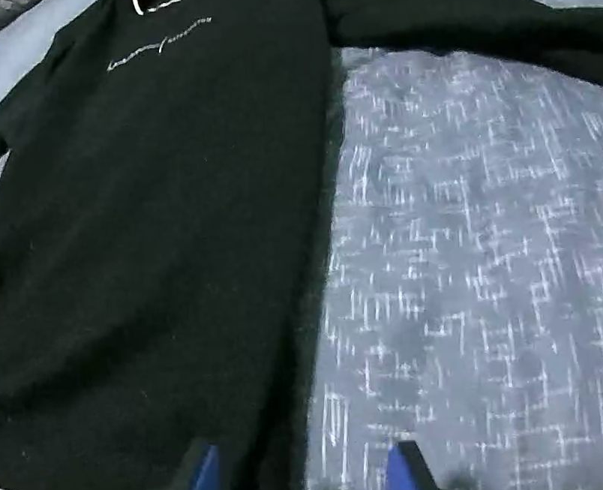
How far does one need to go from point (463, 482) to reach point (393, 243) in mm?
114

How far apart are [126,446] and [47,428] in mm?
65

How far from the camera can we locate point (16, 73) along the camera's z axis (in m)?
0.619

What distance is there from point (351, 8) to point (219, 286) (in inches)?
9.69

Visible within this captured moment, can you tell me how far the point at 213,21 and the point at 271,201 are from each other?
0.262 meters

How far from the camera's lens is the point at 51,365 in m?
0.239

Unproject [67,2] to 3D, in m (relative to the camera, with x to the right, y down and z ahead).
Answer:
(-0.453, -0.510, 0.746)

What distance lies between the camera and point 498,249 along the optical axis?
0.191 meters

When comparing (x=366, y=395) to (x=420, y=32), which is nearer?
(x=366, y=395)

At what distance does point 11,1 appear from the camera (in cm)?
84.6

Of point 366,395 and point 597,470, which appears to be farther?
point 366,395

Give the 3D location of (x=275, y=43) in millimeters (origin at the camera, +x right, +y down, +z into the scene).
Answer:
(-19, -154, 325)

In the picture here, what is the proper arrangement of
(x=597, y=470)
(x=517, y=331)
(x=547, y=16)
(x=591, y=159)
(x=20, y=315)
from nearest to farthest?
(x=597, y=470)
(x=517, y=331)
(x=591, y=159)
(x=547, y=16)
(x=20, y=315)

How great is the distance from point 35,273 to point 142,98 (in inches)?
6.64

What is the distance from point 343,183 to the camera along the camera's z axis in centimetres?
25.2

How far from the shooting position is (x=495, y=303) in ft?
0.581

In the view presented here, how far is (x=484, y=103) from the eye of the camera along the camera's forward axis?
253 mm

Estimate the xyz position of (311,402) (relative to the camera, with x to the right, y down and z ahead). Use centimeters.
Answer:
(0.4, 6.4, 17.9)

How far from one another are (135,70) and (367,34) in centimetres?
22.5

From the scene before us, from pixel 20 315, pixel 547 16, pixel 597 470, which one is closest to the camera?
pixel 597 470

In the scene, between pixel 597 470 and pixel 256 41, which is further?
pixel 256 41

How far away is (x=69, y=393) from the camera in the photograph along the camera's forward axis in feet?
0.732

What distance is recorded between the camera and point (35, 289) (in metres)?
0.290
